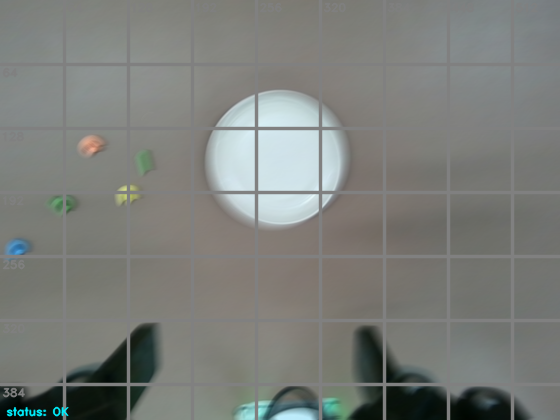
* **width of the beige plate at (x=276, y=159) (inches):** 7.9
